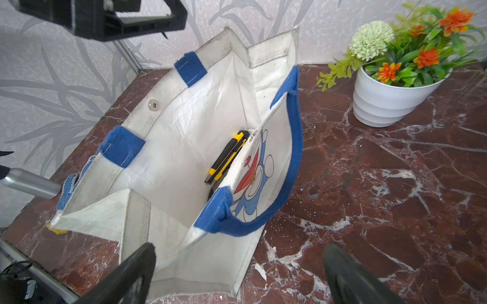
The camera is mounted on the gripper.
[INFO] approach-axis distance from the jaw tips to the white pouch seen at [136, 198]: 0.059m
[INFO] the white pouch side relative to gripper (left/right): left
